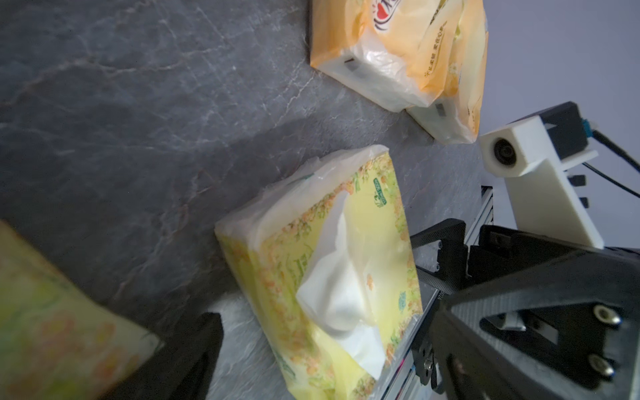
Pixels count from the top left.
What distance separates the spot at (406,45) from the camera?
0.131 m
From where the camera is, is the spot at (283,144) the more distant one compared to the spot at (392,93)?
no
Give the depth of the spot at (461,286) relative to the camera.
0.188 m
